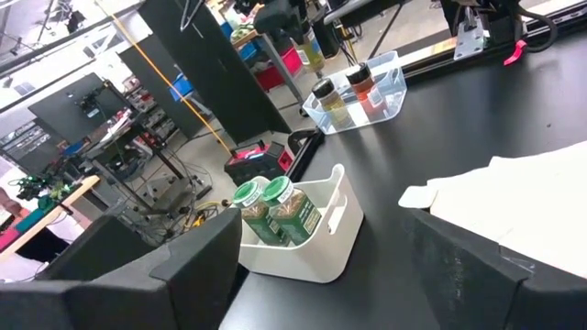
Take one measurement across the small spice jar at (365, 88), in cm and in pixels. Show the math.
True span ≈ 11.3 cm
Opposite edges: (354, 66), (380, 118)
Span in the image = √((380 - 354)² + (118 - 66)²) = 58 px
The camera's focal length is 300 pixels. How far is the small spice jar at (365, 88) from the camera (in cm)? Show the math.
Distance from the camera = focal length × true span / span in the image = 300 × 11.3 / 58 = 58.4 cm
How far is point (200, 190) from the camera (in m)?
3.27
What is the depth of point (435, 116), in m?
0.50
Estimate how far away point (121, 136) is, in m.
3.30
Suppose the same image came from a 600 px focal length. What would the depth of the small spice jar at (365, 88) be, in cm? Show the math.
Distance from the camera = focal length × true span / span in the image = 600 × 11.3 / 58 = 116.9 cm
